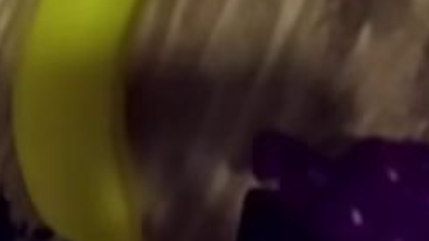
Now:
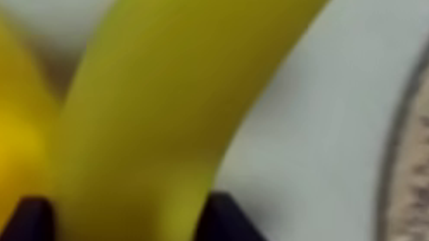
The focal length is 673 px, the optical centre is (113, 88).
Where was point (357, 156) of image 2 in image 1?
out of view
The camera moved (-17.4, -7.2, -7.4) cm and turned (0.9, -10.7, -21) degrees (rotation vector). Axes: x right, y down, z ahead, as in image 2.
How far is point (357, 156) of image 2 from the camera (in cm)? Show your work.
Match in image 1: out of view, so can't triangulate
Depth ≈ 33.6 cm
